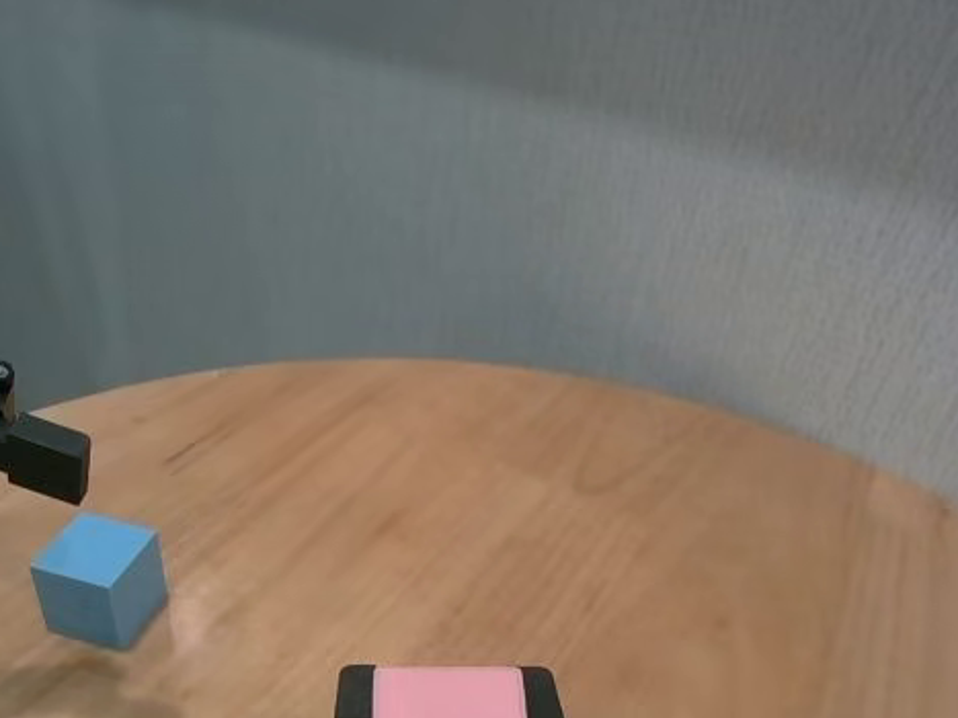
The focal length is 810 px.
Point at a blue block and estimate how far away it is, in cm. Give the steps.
Location: (97, 577)
Endpoints: (32, 563), (165, 597)
Size in pixels = √((165 - 32)² + (597 - 563)²) = 137 px
Actual size ≈ 4.7 cm
Distance = focal length × actual size / size in pixels = 810 × 4.7 / 137 = 27.8 cm
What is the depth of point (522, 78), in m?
0.448
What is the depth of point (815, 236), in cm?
36.7
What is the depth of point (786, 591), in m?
0.311
